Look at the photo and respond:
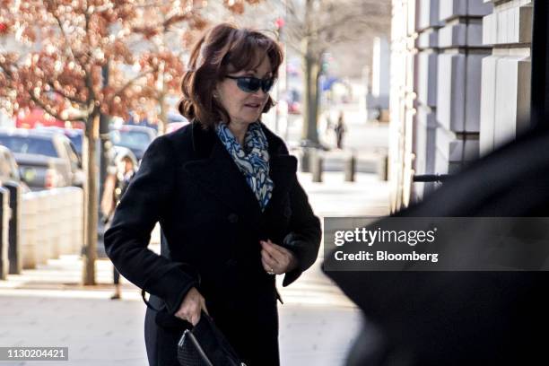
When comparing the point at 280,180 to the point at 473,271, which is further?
the point at 280,180

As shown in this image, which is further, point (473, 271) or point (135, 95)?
point (135, 95)

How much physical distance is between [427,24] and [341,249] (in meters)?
8.39

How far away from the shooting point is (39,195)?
48.4 feet

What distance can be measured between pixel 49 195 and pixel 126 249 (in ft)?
39.5

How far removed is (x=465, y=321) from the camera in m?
2.54

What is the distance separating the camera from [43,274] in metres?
13.7

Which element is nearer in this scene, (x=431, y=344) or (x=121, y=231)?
(x=431, y=344)

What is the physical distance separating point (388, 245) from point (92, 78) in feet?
33.0

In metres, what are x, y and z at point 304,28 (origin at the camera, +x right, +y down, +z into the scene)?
(0.90, -4.63, 38.47)

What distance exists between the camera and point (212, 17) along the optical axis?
2423 centimetres

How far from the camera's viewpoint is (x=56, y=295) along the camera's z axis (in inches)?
454

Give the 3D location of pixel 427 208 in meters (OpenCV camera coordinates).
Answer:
(0.30, 0.05, 2.48)

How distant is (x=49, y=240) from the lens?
15430mm

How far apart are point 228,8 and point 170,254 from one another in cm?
980

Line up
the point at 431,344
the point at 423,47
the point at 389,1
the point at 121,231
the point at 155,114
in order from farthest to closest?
the point at 389,1
the point at 155,114
the point at 423,47
the point at 121,231
the point at 431,344

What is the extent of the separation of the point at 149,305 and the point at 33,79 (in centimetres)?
927

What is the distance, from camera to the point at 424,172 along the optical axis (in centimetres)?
1128

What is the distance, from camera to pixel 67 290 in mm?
12031

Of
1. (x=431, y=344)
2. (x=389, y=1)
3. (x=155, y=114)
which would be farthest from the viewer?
(x=389, y=1)

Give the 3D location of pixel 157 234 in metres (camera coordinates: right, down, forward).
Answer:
(-1.76, 0.78, 19.34)

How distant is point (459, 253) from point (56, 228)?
44.2 ft

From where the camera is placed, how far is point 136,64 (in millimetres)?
13055
